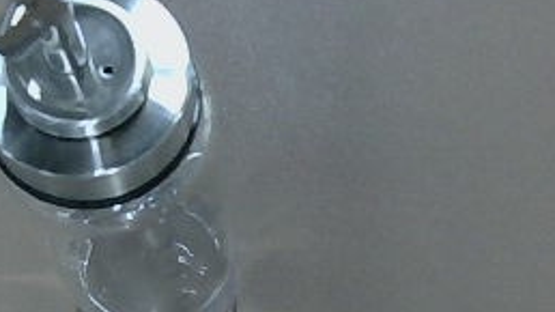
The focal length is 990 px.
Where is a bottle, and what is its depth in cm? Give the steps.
Position in the image: (91, 102)
Endpoints: (3, 174), (206, 95)
Size in the image = √((206 − 3)² + (174 − 95)²) = 218 px
Actual size ≈ 5.1 cm
Depth = focal length × actual size / size in the image = 990 × 5.1 / 218 = 23.2 cm
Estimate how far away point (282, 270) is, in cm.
38.4
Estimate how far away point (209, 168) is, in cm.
39.7
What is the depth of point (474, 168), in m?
0.392
